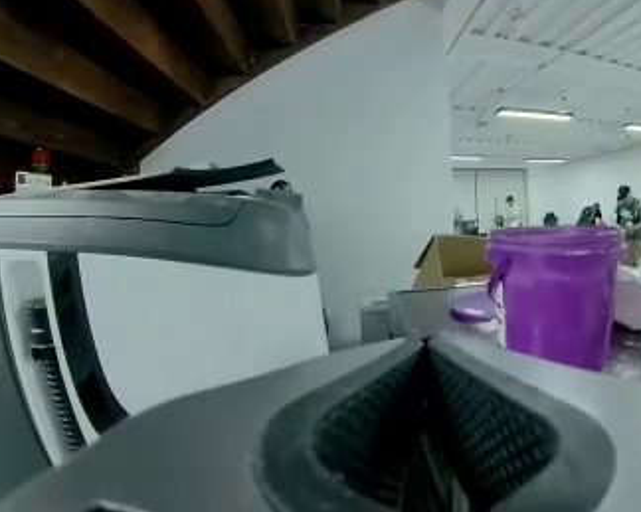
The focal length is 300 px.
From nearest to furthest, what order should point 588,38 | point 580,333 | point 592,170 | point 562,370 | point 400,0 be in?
point 562,370 < point 580,333 < point 400,0 < point 588,38 < point 592,170

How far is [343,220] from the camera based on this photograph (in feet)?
5.361

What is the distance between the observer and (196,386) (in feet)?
1.073

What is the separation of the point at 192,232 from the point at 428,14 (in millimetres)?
1872

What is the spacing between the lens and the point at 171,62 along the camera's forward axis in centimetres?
110.2

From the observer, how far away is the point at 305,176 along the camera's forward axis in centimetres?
157.4

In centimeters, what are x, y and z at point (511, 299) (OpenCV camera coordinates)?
(19.9, 5.5, 27.9)

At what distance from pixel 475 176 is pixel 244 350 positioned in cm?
499.7

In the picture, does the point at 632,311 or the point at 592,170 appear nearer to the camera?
the point at 632,311

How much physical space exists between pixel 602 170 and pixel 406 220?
487.5 centimetres

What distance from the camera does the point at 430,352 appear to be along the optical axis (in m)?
0.106

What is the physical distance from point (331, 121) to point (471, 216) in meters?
3.893

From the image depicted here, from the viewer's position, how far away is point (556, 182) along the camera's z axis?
13.721 ft

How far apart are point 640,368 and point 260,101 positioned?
1.719m

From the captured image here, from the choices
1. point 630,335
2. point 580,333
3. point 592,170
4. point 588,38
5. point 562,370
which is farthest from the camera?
point 592,170

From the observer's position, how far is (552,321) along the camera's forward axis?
0.243m

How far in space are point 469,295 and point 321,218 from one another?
44.18 inches

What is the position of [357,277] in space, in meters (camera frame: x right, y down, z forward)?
(0.202, 0.126, 1.713)

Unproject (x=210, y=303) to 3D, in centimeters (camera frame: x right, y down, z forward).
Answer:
(-11.5, 5.1, 32.8)

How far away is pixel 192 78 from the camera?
1292 mm

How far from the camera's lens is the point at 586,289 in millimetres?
220

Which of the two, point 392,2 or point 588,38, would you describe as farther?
point 588,38

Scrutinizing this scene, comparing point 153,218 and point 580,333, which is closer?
point 580,333
